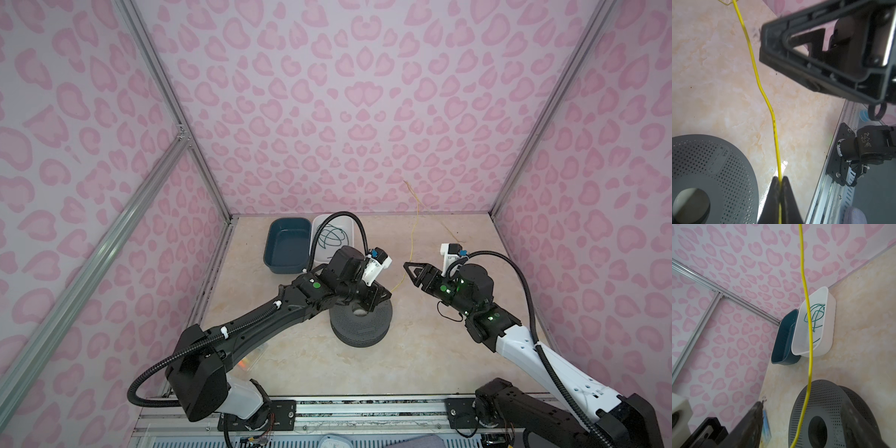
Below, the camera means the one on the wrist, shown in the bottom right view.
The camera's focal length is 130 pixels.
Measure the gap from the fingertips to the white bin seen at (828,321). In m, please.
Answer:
Approximately 0.332 m
